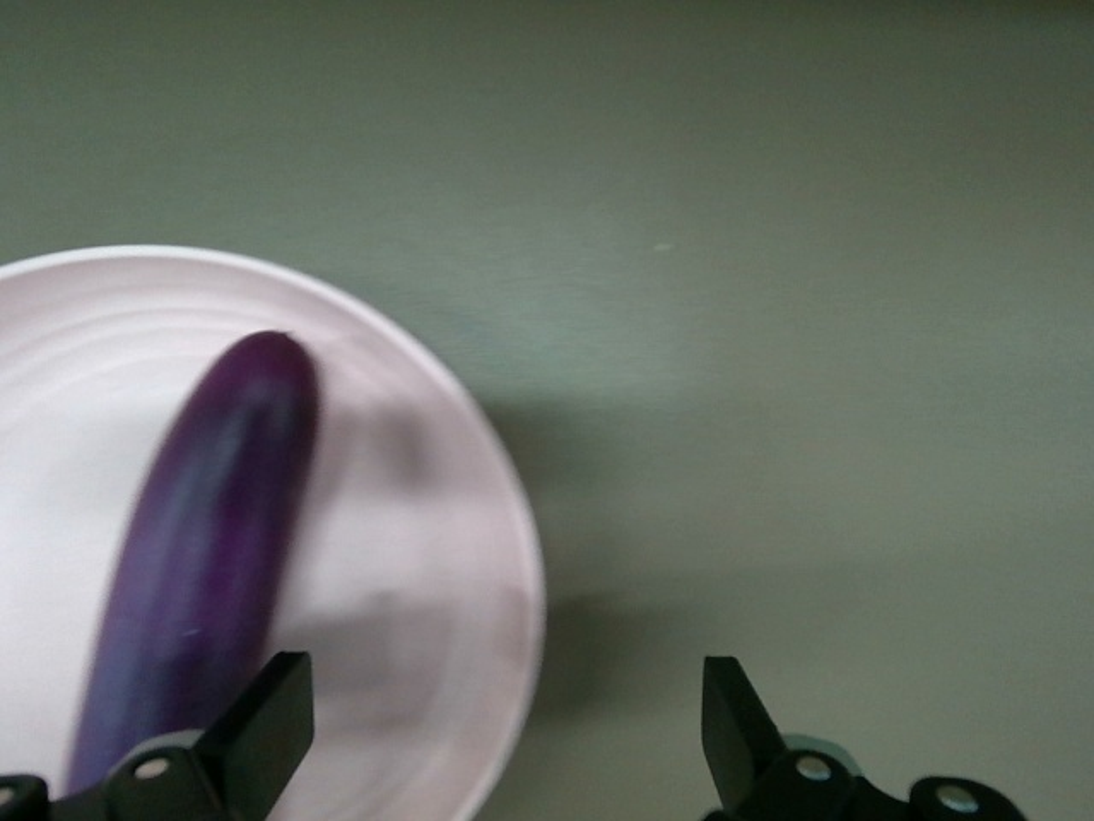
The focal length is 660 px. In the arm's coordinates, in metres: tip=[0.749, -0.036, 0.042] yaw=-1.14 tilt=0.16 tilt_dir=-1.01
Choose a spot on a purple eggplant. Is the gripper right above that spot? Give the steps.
Purple eggplant: at (192, 602)
Going straight down, the gripper lands at: (502, 629)
Gap right in the picture ≈ -0.073 m
Gap up in the picture ≈ 0.023 m
Picture right, in the arm's axes = (cos(yaw), sin(yaw)) = (cos(-1.14), sin(-1.14)) = (0.418, -0.909)
Picture up, in the arm's axes = (-sin(yaw), cos(yaw)) = (0.909, 0.418)
Move = gap right × picture right + gap up × picture up = -0.073 × (0.418, -0.909) + 0.023 × (0.909, 0.418) = (-0.010, 0.076) m
Goal = tip + move = (0.749, -0.036) + (-0.010, 0.076) = (0.739, 0.040) m
Distance to move = √((-0.010)² + 0.076²) = 0.077 m
Lined up (within 0.02 m)? 0.077 ≥ 0.02, so no
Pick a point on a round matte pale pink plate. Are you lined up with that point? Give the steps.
Round matte pale pink plate: at (412, 599)
Going straight down, the gripper lands at: (502, 629)
Gap right in the picture ≈ -0.026 m
Gap up in the picture ≈ 0.006 m
Picture right, in the arm's axes = (cos(yaw), sin(yaw)) = (cos(-1.14), sin(-1.14)) = (0.418, -0.909)
Picture up, in the arm's axes = (-sin(yaw), cos(yaw)) = (0.909, 0.418)
Move = gap right × picture right + gap up × picture up = -0.026 × (0.418, -0.909) + 0.006 × (0.909, 0.418) = (-0.005, 0.026) m
Goal = tip + move = (0.749, -0.036) + (-0.005, 0.026) = (0.744, -0.010) m
Distance to move = √((-0.005)² + 0.026²) = 0.026 m
Lined up (within 0.02 m)? 0.026 ≥ 0.02, so no
